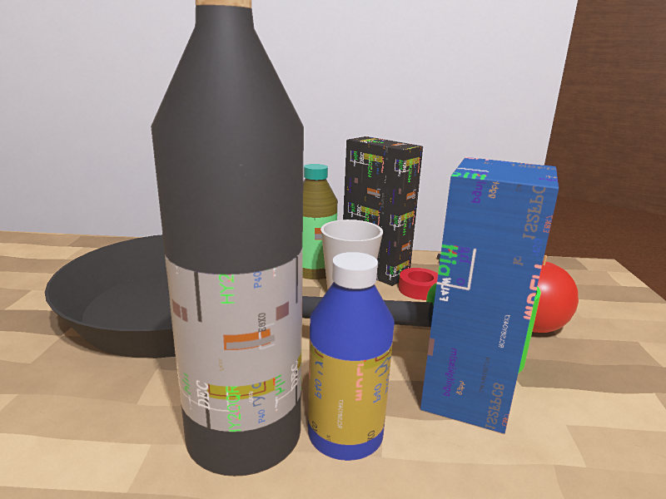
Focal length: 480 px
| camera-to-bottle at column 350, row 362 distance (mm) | 319 |
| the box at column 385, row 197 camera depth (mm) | 583 |
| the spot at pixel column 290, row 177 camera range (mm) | 276 |
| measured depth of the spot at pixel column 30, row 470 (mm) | 334 |
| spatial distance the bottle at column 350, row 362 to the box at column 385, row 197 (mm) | 303 |
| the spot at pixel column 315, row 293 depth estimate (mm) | 590 |
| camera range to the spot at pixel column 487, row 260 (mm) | 337 |
